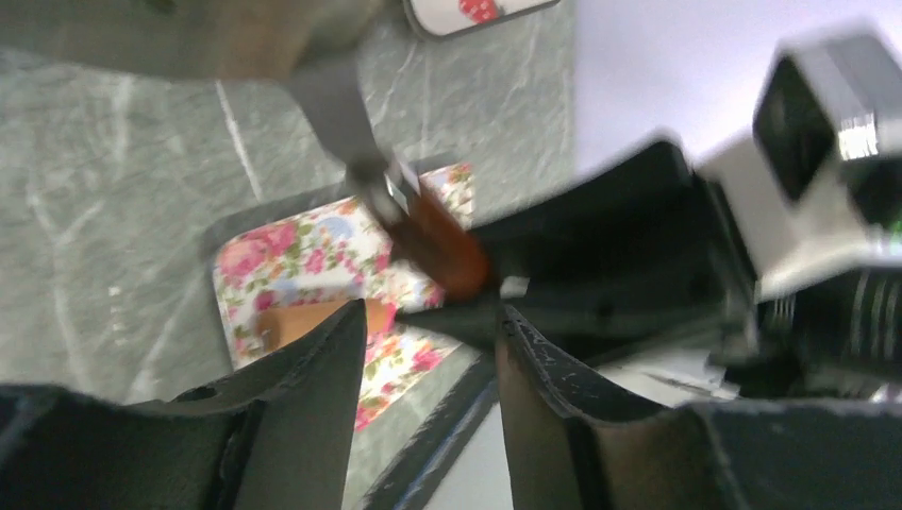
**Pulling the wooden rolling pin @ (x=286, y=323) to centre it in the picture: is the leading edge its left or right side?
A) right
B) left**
A) right

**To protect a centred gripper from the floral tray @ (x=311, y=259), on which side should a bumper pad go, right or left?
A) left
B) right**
A) left

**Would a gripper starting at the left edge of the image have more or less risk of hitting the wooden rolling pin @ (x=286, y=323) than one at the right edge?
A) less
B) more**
B) more

